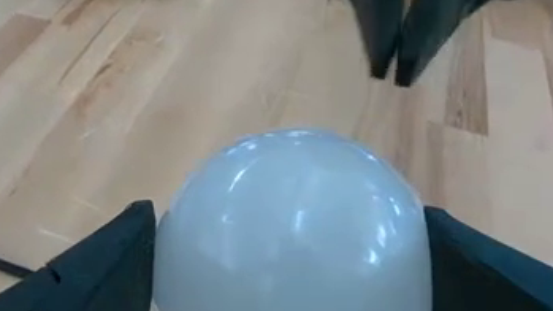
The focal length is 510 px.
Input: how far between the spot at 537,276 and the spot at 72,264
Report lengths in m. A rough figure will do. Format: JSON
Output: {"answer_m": 0.07}
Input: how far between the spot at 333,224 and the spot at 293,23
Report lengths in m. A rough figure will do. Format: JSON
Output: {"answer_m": 0.30}
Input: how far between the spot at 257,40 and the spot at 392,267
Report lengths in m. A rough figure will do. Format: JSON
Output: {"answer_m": 0.28}
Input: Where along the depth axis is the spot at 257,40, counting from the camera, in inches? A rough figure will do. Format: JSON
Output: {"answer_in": 14}
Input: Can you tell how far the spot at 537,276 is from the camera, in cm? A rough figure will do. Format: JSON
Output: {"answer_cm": 8}
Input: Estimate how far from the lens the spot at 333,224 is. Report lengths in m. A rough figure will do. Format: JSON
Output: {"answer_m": 0.10}
